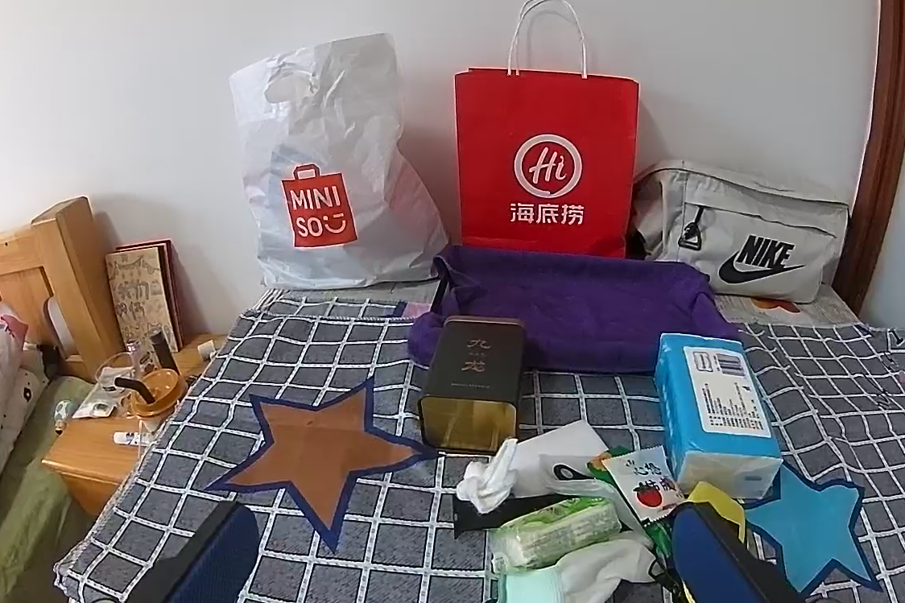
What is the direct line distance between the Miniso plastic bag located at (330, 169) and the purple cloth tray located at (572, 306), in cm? 33.2 centimetres
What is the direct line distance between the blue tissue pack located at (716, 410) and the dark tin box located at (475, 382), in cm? 20.3 centimetres
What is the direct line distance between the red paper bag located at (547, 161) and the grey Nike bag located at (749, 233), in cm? 29.8 centimetres
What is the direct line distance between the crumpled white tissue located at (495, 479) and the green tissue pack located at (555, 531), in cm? 6.1 centimetres
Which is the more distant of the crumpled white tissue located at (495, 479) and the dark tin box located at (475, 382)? The dark tin box
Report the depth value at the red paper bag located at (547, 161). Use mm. 581 millimetres
